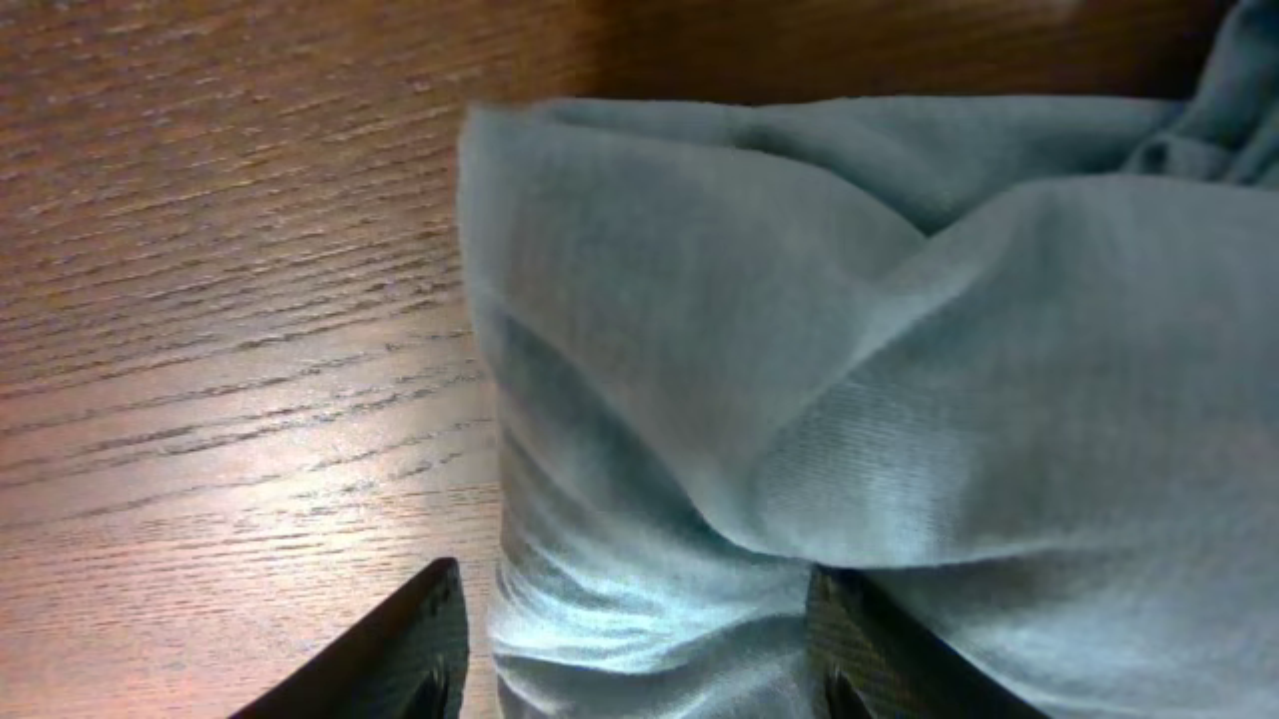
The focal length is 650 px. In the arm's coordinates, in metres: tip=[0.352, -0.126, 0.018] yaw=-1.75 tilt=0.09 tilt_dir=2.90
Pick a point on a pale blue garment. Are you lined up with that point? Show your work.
Pale blue garment: pixel (876, 326)
Spot straight below the gripper: (635, 581)
Offset right in the image ≈ 0.029 m
Offset up in the image ≈ 0.042 m
Image right, in the arm's axes = (cos(yaw), sin(yaw)) = (cos(-1.75), sin(-1.75)) = (-0.178, -0.984)
Image up, in the arm's axes = (-sin(yaw), cos(yaw)) = (0.984, -0.178)
Move = offset right × image right + offset up × image up = 0.029 × (-0.178, -0.984) + 0.042 × (0.984, -0.178) = (0.036, -0.036) m
Target = tip + move = (0.352, -0.126) + (0.036, -0.036) = (0.388, -0.162) m
Length of the move = √(0.036² + (-0.036)²) = 0.051 m
Lined up (within 0.02 m)? 0.051 ≥ 0.02, so no
